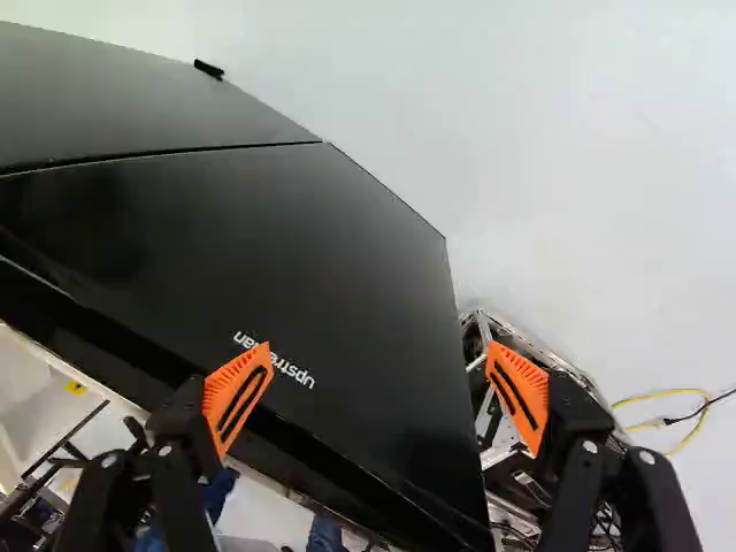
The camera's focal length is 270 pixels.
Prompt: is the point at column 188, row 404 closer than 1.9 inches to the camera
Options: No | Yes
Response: No

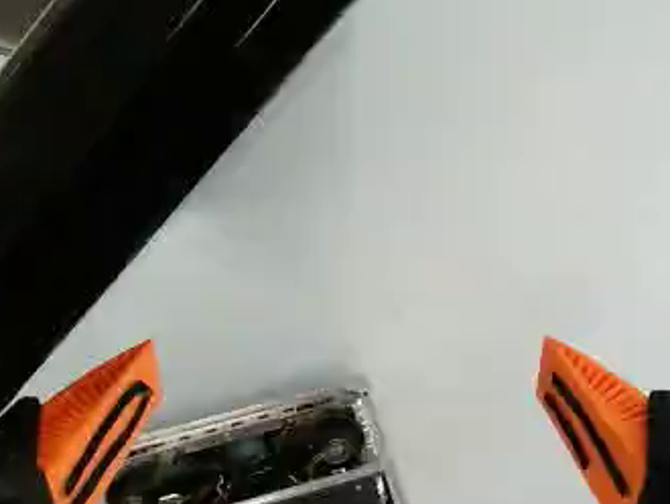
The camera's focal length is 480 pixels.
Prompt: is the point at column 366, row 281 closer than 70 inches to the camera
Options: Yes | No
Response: Yes

